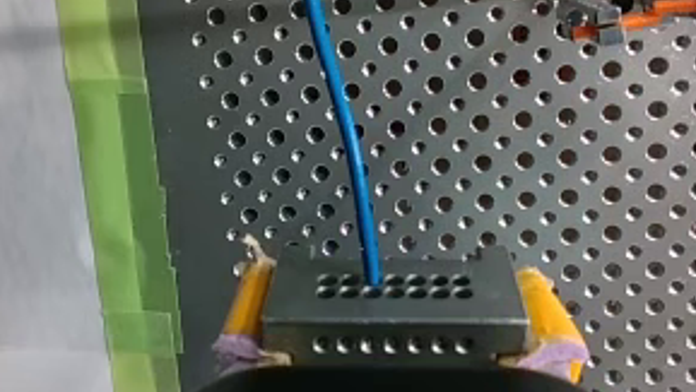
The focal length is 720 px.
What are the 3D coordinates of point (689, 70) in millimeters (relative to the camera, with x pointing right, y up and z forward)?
(154, 56, 318)

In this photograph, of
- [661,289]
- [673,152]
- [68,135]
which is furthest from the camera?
[68,135]

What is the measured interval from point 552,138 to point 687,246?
0.279 ft

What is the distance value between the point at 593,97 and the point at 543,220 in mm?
65

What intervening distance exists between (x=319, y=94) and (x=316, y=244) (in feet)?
0.256

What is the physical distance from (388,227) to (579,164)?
9.9 cm

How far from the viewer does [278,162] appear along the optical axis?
36.2cm

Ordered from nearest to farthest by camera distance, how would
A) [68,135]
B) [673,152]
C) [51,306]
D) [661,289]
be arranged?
[673,152] → [661,289] → [68,135] → [51,306]

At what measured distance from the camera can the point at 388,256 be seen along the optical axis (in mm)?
372

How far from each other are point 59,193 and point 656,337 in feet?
1.048

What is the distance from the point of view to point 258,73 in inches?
13.73

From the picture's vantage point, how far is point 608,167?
1.110 ft

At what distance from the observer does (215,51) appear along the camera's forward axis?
349mm

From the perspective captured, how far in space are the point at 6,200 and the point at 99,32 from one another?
0.366ft

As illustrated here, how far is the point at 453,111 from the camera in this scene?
13.41 inches

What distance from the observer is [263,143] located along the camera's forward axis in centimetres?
36.0

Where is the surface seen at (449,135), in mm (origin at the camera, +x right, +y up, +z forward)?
(49, 29, 345)

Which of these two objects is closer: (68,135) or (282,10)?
(282,10)

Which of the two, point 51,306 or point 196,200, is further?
point 51,306

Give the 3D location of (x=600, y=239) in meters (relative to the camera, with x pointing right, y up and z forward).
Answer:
(0.124, -0.021, 0.350)

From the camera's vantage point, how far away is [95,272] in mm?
401

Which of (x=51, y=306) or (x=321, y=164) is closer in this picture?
(x=321, y=164)

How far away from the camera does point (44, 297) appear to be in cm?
41.3
